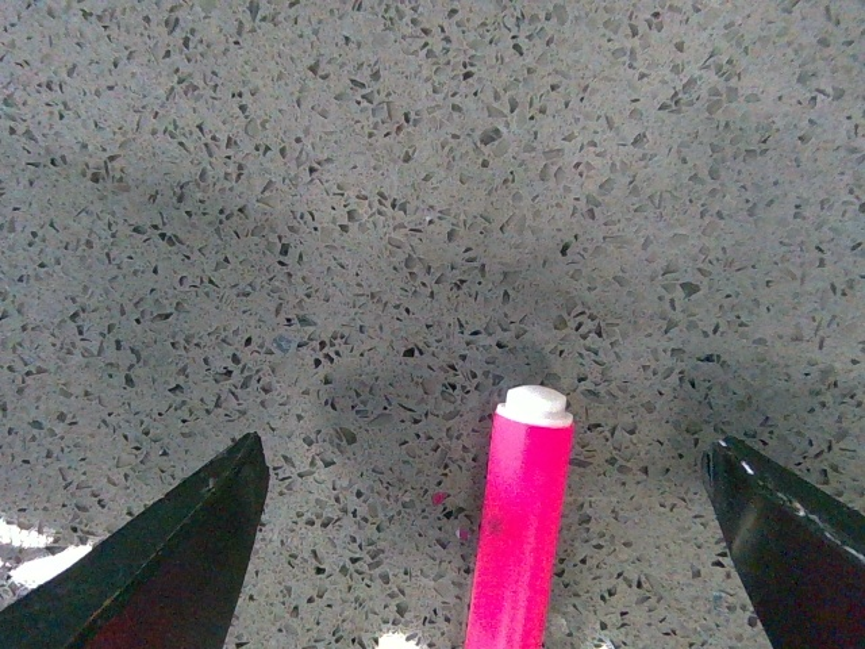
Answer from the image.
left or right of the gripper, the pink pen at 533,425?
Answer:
Right
